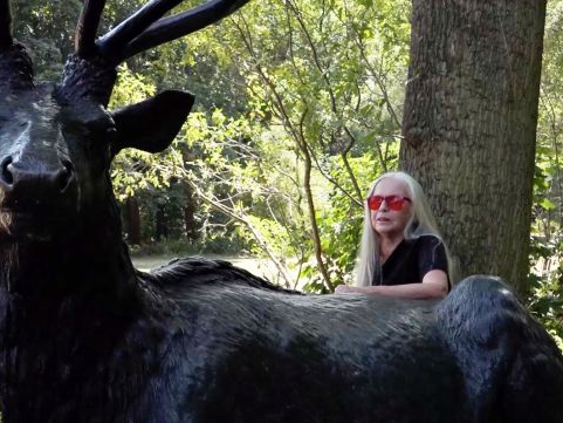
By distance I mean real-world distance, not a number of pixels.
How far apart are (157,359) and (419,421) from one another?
0.86m

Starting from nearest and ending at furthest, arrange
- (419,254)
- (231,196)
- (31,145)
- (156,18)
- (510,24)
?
(31,145), (156,18), (419,254), (510,24), (231,196)

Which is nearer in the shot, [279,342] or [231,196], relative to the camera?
[279,342]

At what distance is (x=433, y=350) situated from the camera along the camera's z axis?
8.70 ft

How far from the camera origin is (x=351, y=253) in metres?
6.78

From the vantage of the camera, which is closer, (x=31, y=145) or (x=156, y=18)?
(x=31, y=145)

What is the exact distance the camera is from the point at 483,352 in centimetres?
265

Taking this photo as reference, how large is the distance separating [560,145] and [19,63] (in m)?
8.62

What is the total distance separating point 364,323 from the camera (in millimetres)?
2637

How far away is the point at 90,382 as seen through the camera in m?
2.14

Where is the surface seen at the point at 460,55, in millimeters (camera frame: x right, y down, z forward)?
(1008, -876, 4666)

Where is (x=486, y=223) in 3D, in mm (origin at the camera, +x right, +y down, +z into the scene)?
(1160, 66, 4702)

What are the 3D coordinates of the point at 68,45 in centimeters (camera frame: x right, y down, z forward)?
(-641, -500, 2461)

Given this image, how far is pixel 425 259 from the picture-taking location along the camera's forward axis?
3322mm

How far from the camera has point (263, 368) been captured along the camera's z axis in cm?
234

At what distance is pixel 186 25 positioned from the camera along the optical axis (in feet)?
7.94

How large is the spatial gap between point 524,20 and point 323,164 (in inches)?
102

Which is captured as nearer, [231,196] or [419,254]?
[419,254]

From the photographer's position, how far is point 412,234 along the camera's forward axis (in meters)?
3.50

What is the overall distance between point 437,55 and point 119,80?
4.20 metres

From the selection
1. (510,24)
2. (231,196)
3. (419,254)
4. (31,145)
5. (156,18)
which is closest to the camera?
(31,145)

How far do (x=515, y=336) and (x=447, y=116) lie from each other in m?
2.25

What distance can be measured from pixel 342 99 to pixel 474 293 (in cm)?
337
